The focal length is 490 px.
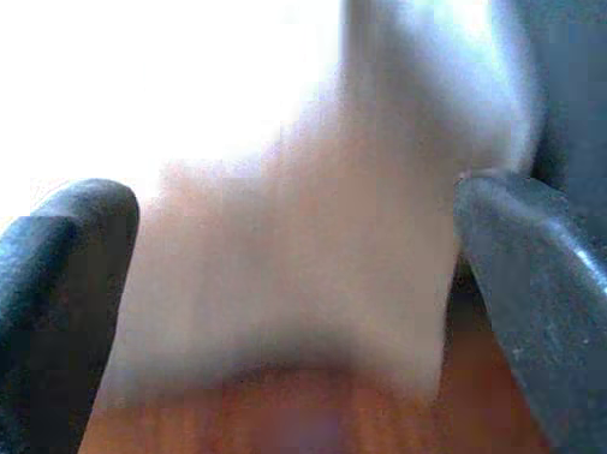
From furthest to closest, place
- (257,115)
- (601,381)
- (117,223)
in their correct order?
(257,115), (117,223), (601,381)

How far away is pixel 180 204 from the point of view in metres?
0.192

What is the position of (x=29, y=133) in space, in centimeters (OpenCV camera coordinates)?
(-11.2, -3.8, 19.6)

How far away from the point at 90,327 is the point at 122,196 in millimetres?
26

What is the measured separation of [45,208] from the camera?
0.070m

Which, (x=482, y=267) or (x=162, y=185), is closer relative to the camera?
(x=482, y=267)

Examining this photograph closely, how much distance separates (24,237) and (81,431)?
0.108ft

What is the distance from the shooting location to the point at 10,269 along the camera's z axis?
0.197 ft

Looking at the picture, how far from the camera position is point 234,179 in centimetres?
19.4

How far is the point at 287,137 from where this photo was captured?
194mm

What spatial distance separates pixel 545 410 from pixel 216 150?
14.1cm

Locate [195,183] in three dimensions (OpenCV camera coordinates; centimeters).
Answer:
(-4.2, -1.7, 18.9)

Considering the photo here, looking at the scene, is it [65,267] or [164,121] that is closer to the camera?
[65,267]

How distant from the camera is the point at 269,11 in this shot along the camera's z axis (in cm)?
18.9

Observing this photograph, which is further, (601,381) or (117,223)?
(117,223)

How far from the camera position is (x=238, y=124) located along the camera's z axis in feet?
0.586

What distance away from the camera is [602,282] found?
0.061m

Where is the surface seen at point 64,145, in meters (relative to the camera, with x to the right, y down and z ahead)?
(-0.096, -0.032, 0.192)

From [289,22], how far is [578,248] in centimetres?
15.4

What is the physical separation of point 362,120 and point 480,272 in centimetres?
11.7

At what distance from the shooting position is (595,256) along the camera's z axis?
0.063 metres

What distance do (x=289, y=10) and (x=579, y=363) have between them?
16.8cm

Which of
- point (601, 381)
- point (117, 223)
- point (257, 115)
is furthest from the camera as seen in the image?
point (257, 115)
